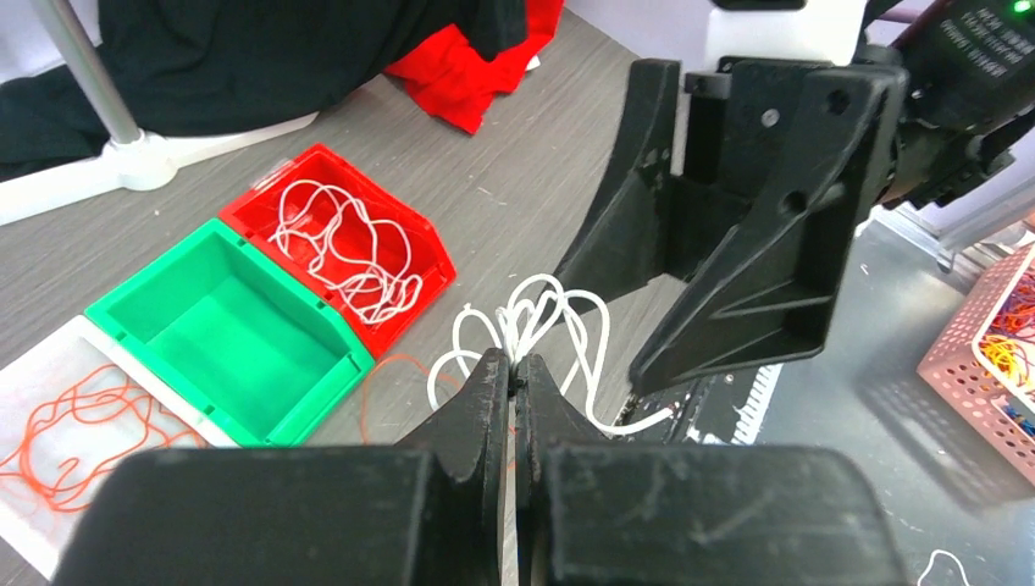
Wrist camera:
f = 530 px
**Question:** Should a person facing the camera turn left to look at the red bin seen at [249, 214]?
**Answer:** no

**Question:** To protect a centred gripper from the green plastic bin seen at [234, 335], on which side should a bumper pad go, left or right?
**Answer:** left

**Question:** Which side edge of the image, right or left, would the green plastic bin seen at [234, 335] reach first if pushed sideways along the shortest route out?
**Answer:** left

